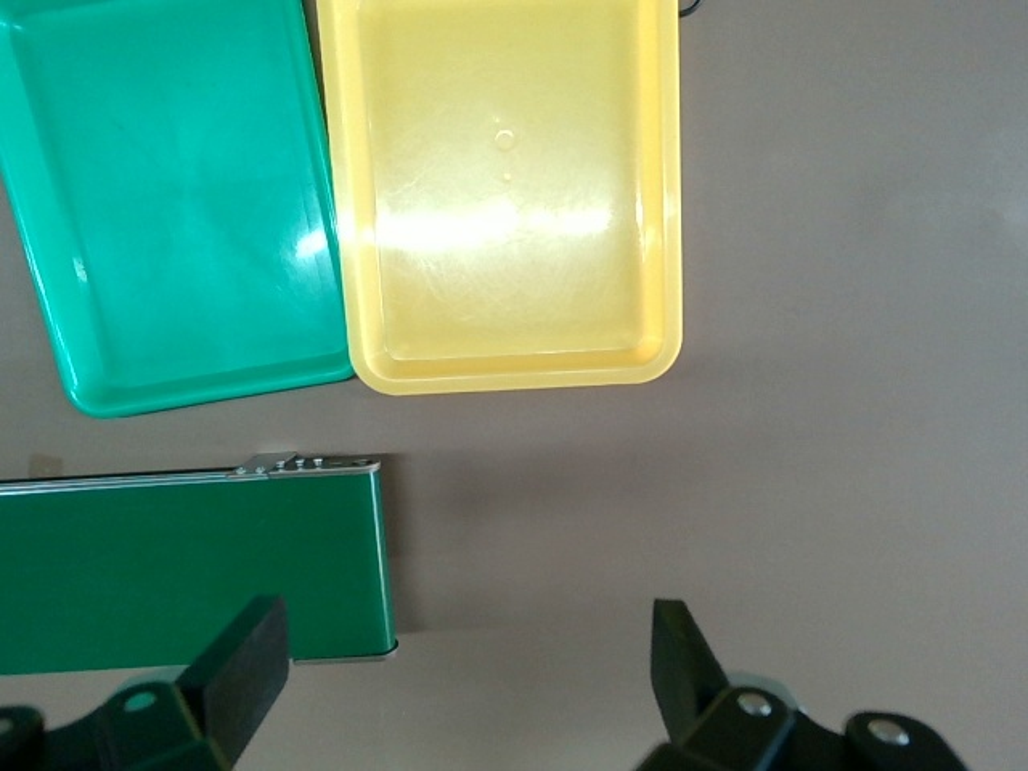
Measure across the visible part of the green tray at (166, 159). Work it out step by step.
True span ≈ 24.4 cm
Edge pixels: (15, 213), (328, 176)
Apparent span = √((328 - 15)² + (213 - 176)²) = 315 px
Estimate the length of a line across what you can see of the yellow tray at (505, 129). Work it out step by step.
True span ≈ 26.1 cm
Edge pixels: (338, 197), (678, 191)
Apparent span = √((678 - 338)² + (197 - 191)²) = 340 px
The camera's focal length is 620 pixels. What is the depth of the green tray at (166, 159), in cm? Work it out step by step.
Depth = focal length · true span / apparent span = 620 · 24.4 / 315 = 48.0 cm
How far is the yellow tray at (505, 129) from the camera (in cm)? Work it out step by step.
Depth = focal length · true span / apparent span = 620 · 26.1 / 340 = 47.6 cm
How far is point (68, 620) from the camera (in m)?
0.486
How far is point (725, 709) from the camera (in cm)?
10.4
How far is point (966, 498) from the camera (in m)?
0.542
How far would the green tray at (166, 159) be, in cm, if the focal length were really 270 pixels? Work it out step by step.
Depth = focal length · true span / apparent span = 270 · 24.4 / 315 = 20.9 cm
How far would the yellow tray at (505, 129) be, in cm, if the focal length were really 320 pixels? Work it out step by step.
Depth = focal length · true span / apparent span = 320 · 26.1 / 340 = 24.6 cm
